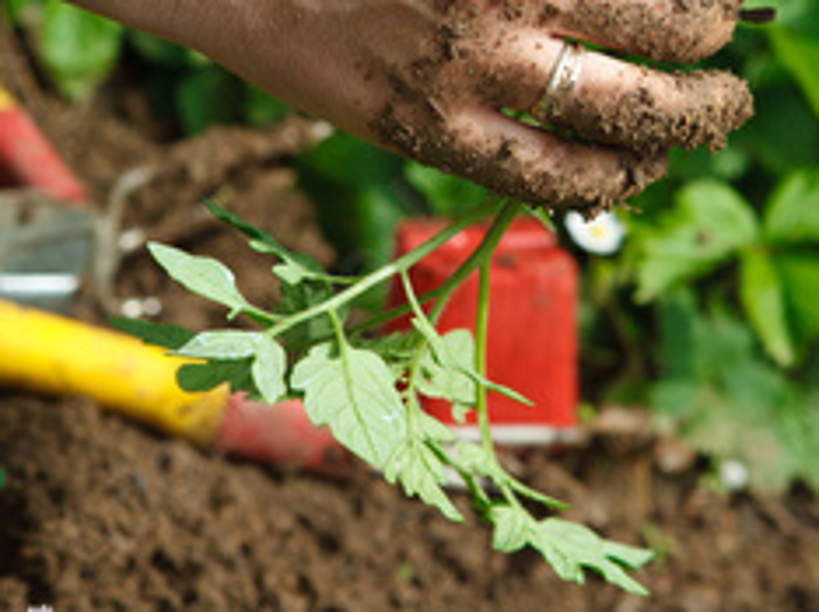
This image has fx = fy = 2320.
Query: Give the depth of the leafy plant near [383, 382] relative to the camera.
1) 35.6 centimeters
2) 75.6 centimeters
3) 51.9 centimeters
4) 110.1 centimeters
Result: 3)
